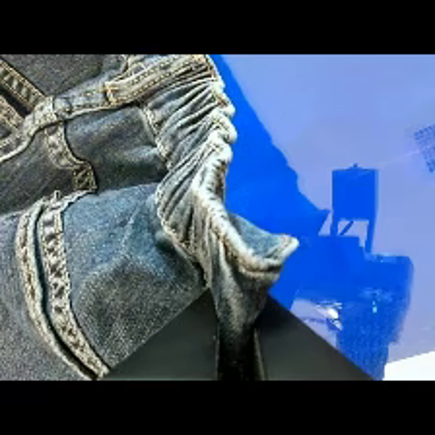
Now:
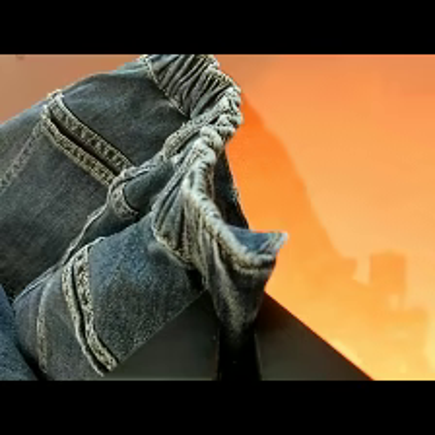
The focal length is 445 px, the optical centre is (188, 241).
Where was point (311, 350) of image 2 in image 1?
on the gripper
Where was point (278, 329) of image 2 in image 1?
on the gripper
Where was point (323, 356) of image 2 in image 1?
on the gripper
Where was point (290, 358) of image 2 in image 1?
on the gripper
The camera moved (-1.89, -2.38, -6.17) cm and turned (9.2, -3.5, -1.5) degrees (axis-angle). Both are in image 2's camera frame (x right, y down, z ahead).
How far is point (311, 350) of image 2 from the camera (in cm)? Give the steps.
Same point in image 1: it moves with the camera, so can't triangulate
Estimated depth ≈ 11.0 cm
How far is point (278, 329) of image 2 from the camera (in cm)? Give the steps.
Same point in image 1: it moves with the camera, so can't triangulate
Estimated depth ≈ 12.1 cm
